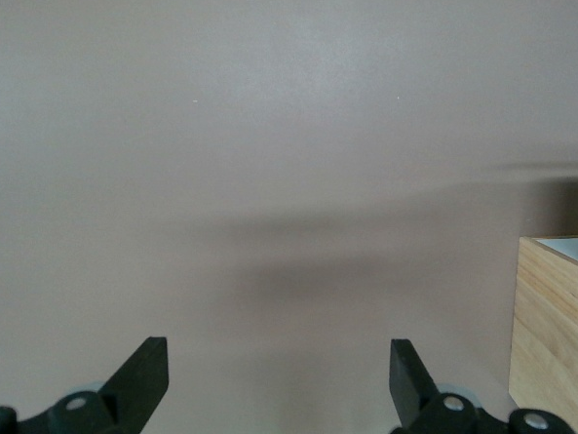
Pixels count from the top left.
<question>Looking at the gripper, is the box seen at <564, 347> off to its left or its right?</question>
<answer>For the box seen at <564, 347>, it's right.</answer>
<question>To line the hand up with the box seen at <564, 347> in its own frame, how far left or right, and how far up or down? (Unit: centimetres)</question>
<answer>It's 31.9 centimetres to the right and 13.2 centimetres down.</answer>
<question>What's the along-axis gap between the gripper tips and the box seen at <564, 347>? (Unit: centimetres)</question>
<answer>Approximately 26.9 centimetres.</answer>
